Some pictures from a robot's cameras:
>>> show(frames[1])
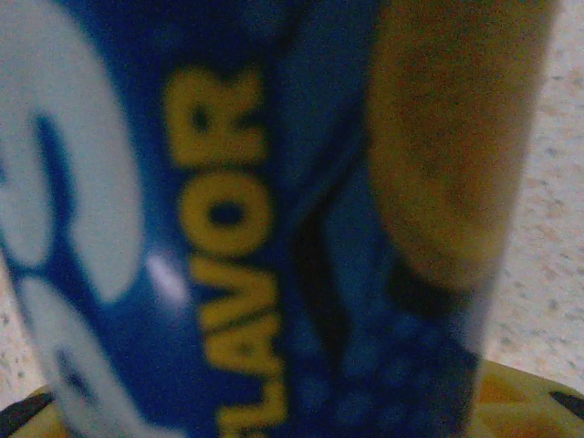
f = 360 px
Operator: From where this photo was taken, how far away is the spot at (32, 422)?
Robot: 5.6 centimetres
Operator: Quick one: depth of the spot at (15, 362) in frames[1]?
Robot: 11.6 centimetres
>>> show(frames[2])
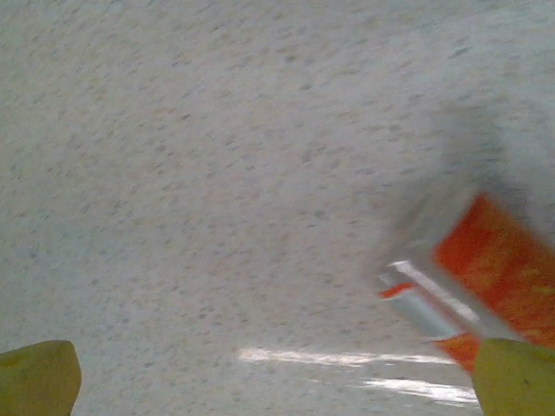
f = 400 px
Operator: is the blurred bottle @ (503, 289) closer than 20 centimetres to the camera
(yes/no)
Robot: Yes
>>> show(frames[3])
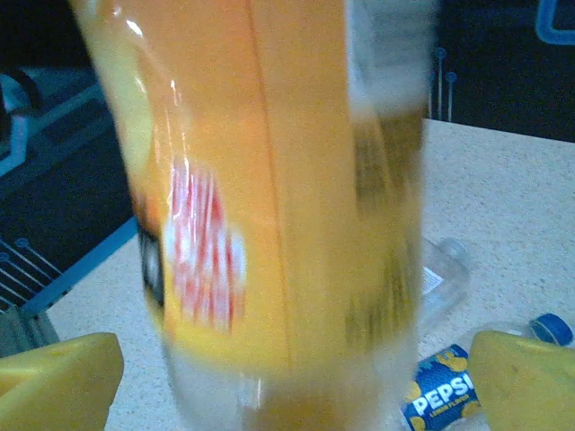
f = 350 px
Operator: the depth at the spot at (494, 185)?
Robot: 50.2 centimetres
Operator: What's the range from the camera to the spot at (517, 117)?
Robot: 54.3 centimetres
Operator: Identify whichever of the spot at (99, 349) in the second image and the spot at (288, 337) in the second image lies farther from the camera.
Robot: The spot at (99, 349) in the second image
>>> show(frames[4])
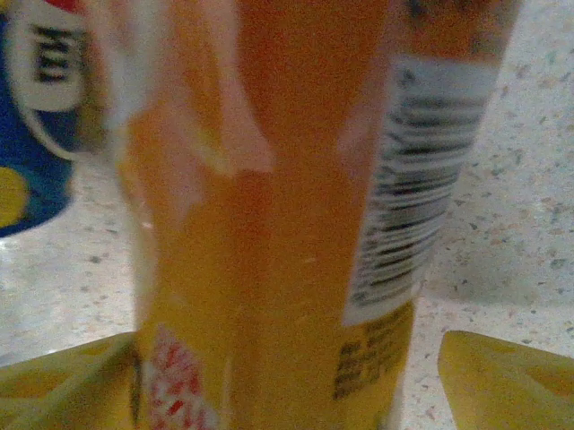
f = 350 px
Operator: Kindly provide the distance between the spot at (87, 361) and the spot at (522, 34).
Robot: 11.7 centimetres
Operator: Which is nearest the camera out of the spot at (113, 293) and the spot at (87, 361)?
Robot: The spot at (87, 361)
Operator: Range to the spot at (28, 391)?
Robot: 6.9 centimetres
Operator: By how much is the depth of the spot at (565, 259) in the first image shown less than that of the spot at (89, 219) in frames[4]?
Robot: 2.9 centimetres
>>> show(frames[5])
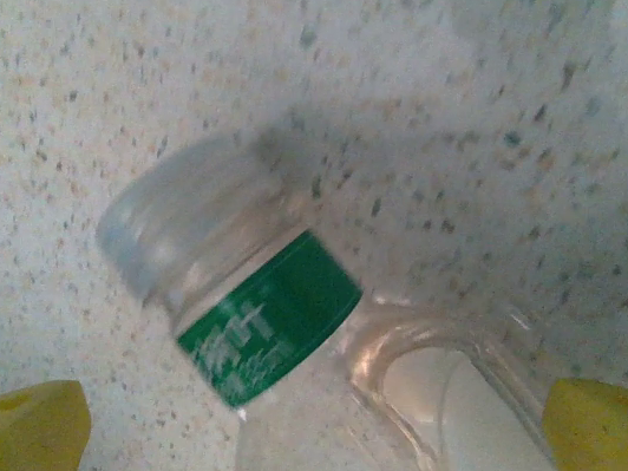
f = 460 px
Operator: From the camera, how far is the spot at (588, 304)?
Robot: 10.7 centimetres
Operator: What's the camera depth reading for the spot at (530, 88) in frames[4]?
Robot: 8.1 centimetres
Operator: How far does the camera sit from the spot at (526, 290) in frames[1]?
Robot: 9.4 centimetres
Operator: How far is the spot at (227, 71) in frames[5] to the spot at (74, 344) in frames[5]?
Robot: 13.7 centimetres
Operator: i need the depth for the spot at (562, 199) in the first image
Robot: 8.6 centimetres
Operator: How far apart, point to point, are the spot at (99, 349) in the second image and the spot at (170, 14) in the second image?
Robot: 25.2 centimetres
